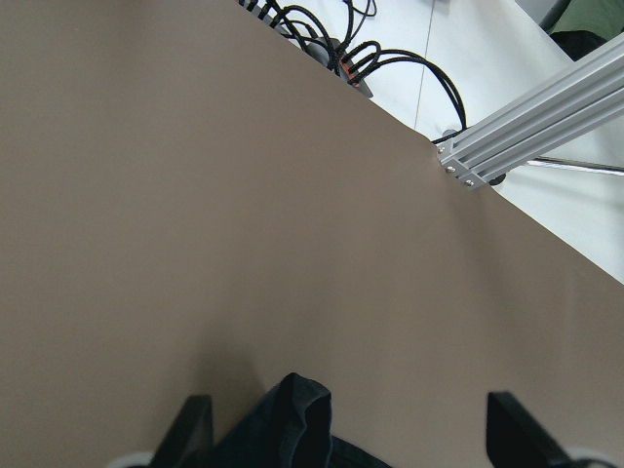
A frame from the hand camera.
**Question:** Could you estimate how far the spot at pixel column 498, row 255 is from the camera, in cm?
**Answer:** Approx. 54.7 cm.

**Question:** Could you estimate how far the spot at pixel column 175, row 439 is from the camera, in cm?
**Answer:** Approx. 11.7 cm.

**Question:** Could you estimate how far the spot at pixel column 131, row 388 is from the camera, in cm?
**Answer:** Approx. 28.3 cm.

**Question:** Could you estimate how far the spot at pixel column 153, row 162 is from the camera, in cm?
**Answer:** Approx. 34.8 cm.

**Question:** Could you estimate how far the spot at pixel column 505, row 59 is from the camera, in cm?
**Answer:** Approx. 92.1 cm.

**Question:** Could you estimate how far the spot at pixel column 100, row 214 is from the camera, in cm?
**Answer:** Approx. 31.2 cm.

